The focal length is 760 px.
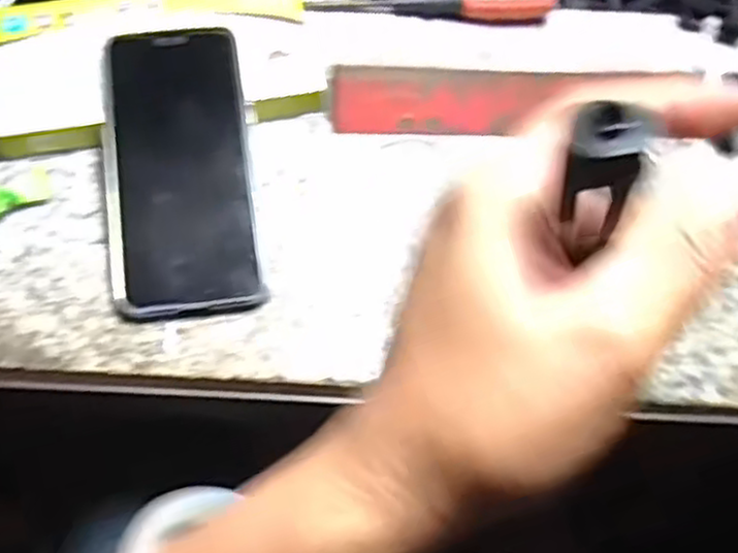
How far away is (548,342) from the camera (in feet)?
0.525

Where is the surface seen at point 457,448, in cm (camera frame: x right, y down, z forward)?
(1.9, 3.6, 16.3)

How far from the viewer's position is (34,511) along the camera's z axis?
1.990ft

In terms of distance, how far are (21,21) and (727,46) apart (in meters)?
0.427

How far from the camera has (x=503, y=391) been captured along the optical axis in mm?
161

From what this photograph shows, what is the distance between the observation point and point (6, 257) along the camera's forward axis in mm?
377

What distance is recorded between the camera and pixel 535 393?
160 millimetres

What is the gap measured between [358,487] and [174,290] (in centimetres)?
21.9

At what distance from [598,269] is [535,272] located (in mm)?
13

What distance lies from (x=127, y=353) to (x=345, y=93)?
7.55 inches

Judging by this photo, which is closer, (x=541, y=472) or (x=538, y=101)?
(x=541, y=472)

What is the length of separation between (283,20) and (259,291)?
16.8cm

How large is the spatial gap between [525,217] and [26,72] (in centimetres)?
33.8

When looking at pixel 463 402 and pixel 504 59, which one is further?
pixel 504 59

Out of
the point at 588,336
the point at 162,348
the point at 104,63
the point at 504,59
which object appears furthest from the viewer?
the point at 504,59

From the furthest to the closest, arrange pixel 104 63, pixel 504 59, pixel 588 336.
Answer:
pixel 504 59 → pixel 104 63 → pixel 588 336

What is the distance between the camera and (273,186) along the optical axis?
41.0cm

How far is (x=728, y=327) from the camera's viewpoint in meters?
0.395

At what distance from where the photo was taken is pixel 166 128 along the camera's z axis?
1.292ft

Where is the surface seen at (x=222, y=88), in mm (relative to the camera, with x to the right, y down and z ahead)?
(-79, -101, 406)

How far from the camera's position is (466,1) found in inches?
18.57

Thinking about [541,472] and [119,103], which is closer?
[541,472]

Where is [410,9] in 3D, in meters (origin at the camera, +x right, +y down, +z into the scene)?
(0.026, -0.170, 0.493)
